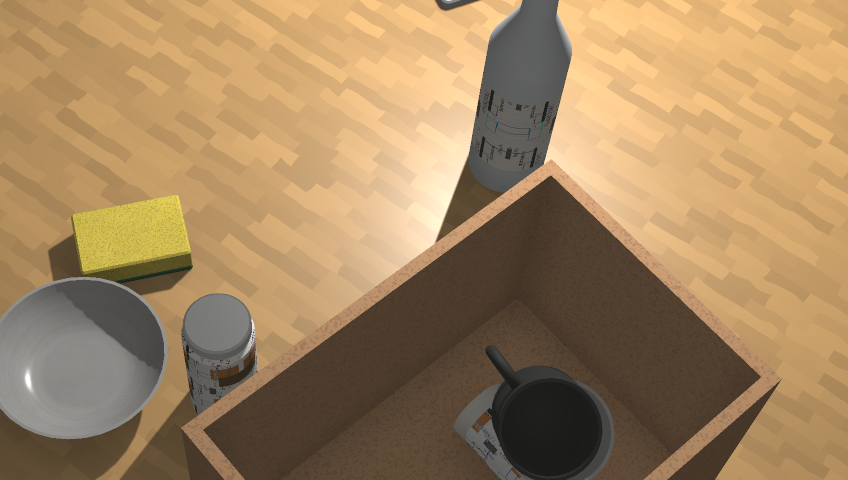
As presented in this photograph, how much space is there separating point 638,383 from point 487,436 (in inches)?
5.73

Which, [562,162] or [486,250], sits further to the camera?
[562,162]

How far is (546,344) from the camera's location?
1.39m

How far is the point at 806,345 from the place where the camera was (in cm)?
140.8

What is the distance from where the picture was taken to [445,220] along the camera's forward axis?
1449mm

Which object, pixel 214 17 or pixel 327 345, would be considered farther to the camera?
pixel 214 17

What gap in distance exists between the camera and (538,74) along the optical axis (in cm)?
130.7

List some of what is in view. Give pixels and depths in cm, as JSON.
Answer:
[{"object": "mug", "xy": [544, 421], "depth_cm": 124.7}, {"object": "jar", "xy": [217, 348], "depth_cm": 119.8}]

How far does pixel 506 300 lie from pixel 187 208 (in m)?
0.32

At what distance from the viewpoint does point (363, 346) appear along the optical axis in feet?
3.94

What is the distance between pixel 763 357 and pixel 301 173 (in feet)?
1.58

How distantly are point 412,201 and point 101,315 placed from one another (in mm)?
321

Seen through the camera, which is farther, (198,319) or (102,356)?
(102,356)

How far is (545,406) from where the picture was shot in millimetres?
1247

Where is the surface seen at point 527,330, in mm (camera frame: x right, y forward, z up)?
(98, 1391, -85)

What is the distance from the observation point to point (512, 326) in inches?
54.81

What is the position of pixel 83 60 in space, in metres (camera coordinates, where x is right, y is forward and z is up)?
(-0.350, 1.515, 0.184)

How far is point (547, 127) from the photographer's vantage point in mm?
1391
